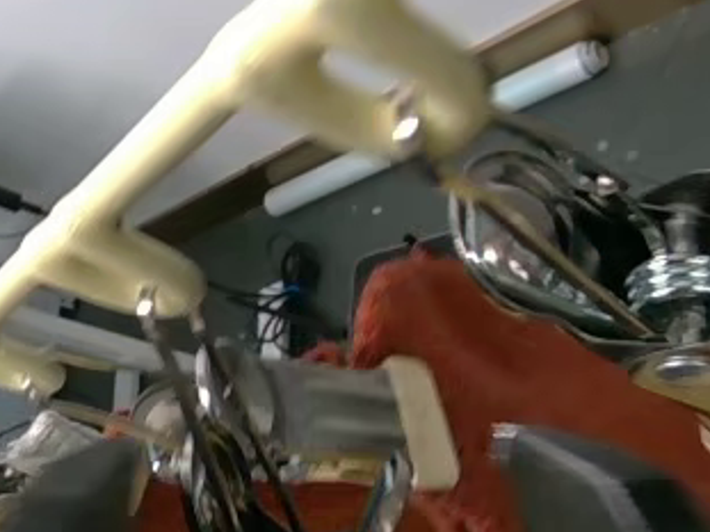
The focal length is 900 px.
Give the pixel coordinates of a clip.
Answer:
(279, 528)

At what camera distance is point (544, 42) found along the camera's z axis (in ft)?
3.907

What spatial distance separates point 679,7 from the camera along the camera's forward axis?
113.4cm

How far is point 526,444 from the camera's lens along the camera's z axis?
0.100 meters

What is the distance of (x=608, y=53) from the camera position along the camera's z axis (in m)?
1.190

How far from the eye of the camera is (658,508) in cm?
8.0

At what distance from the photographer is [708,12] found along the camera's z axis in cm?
111.4

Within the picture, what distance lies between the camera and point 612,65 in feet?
3.879
